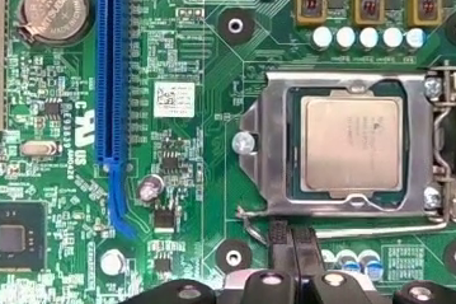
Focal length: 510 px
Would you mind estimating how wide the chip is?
32 mm

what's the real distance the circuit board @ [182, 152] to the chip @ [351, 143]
54 mm

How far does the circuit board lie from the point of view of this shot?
164 mm

